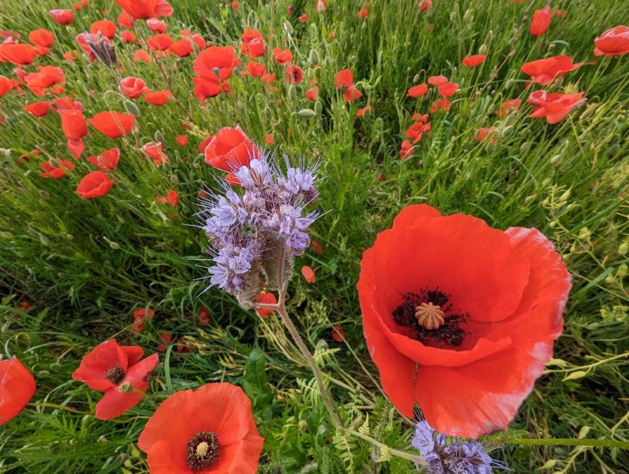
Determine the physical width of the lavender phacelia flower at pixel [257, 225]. About 44 mm.
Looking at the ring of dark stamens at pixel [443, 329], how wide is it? About 26 mm.
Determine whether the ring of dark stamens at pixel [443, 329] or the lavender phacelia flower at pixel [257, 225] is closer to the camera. The lavender phacelia flower.
